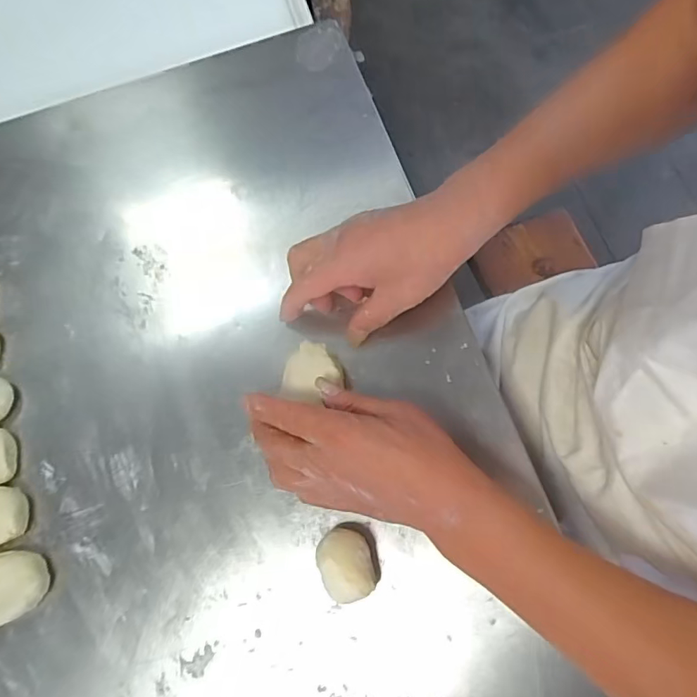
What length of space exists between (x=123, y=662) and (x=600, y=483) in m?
0.36

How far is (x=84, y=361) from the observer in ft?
1.41

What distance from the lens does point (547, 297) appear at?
0.44 m

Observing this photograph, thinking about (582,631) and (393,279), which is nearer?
(582,631)

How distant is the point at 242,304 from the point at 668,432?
33.7cm

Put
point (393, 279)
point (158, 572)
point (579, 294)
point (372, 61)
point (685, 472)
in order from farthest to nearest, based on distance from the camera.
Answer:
1. point (372, 61)
2. point (579, 294)
3. point (158, 572)
4. point (393, 279)
5. point (685, 472)

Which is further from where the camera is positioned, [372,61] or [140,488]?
[372,61]

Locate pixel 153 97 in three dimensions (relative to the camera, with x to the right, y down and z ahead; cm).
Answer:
(-17.1, -23.0, 47.9)

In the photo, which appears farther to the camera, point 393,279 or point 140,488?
point 140,488

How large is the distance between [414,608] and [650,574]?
0.17 metres

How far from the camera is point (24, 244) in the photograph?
0.46m

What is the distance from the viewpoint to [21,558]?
0.37m

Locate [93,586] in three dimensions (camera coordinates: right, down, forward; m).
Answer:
(-0.176, 0.170, 0.377)

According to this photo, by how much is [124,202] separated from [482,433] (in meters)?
0.36

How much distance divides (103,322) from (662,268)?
0.42 m

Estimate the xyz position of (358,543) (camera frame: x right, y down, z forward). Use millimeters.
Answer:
(10, 136, 337)

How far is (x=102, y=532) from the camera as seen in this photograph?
0.39 meters

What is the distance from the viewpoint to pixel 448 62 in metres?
1.50

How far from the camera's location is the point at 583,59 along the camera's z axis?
1.41 m

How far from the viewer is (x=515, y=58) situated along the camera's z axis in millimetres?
1470

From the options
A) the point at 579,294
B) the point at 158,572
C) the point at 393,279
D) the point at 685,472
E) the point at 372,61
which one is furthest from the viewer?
the point at 372,61

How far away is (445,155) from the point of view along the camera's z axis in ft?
4.77

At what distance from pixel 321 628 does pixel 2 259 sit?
0.40m
